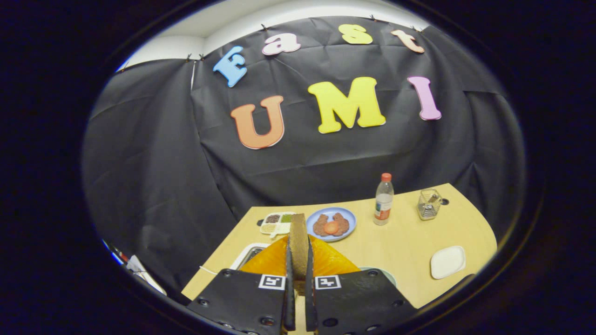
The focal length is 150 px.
Operator: How much extra distance from the camera does the small divided tray seen at 275,223 have compared with the bench seen at 405,246? No need to be exact.
Robot: 12 inches
Operator: Which has the larger distance to the camera, the white appliance seen at 248,254 or the bottle seen at 384,200?
Robot: the bottle
Operator: how far away is point 191,183 from the camera in this shot
No need to be exact.
Robot: 29 inches
Operator: I'd like to know the distance between the white appliance seen at 248,254 and the small divided tray seen at 275,223. No need to be exact.
Robot: 14 inches
